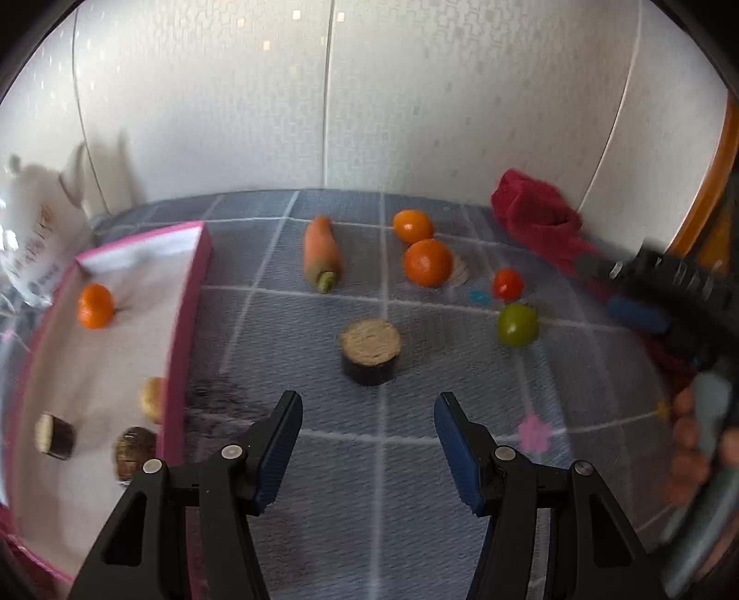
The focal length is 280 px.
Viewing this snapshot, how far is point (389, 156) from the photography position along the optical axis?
30.3 cm

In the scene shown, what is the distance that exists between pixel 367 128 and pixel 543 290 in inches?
10.43

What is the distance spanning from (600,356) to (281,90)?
1.427 ft

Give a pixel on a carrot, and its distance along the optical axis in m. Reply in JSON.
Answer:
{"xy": [321, 254], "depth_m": 0.207}

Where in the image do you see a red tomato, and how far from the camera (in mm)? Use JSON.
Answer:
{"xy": [507, 283], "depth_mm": 220}

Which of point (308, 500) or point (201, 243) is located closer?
point (308, 500)

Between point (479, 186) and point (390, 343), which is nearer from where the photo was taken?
point (390, 343)

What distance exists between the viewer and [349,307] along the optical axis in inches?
8.35

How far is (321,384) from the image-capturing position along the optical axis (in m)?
0.171

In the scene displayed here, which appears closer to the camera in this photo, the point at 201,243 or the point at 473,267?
the point at 201,243

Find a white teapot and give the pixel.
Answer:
(33, 231)

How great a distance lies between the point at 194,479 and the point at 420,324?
0.176 m

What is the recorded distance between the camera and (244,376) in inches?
6.62

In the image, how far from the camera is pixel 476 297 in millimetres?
232

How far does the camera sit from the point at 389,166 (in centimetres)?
31.4

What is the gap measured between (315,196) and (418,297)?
0.621 ft

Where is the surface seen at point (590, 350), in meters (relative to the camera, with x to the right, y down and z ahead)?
(0.211, 0.027, 0.207)

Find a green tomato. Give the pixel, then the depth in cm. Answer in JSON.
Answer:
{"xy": [517, 324], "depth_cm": 18.4}

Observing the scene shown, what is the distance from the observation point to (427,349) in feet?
0.637

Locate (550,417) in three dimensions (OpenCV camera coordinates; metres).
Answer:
(0.132, 0.069, 0.165)

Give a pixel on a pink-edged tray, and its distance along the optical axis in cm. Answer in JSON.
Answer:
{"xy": [185, 323], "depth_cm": 16.8}

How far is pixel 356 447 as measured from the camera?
0.149 m
